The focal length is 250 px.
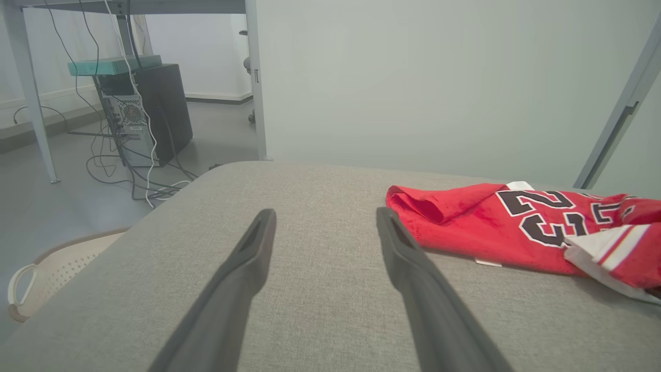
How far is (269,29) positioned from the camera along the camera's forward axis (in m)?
0.644

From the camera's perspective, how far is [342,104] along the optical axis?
705 mm

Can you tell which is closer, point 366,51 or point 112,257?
point 112,257

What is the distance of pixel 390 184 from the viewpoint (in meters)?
0.420

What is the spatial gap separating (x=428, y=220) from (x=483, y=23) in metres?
0.548

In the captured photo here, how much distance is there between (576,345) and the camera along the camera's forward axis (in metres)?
0.190

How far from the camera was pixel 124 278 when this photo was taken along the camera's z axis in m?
0.247

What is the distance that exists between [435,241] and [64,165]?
183.0 centimetres

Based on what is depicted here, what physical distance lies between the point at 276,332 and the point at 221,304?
0.165m

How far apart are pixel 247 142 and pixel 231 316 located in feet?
5.311

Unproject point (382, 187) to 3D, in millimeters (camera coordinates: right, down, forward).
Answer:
(84, 12, 407)

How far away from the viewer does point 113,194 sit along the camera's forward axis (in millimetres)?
1083

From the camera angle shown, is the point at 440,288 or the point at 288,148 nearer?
the point at 440,288

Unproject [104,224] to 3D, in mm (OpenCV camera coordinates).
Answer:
(-834, 166, 920)

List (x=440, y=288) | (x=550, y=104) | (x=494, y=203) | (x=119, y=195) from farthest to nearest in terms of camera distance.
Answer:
1. (x=119, y=195)
2. (x=550, y=104)
3. (x=494, y=203)
4. (x=440, y=288)

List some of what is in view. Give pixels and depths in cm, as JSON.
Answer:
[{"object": "computer tower", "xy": [155, 113], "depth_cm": 114.0}, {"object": "garment", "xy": [516, 227], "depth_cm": 28.2}]

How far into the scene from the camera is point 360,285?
237 millimetres

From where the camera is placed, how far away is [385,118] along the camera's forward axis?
708mm
